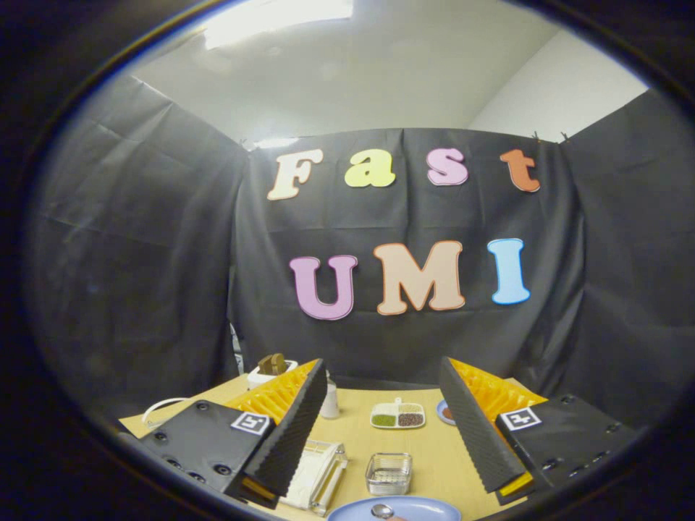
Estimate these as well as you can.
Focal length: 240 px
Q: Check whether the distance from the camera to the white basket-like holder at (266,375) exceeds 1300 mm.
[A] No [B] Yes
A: A
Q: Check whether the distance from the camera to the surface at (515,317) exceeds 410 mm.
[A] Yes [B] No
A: A
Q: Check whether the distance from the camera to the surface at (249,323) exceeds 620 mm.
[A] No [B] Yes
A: B
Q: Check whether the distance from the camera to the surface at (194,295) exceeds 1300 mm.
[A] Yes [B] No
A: B
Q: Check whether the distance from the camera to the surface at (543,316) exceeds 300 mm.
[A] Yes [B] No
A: A
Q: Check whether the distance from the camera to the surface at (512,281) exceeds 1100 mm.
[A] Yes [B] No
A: B
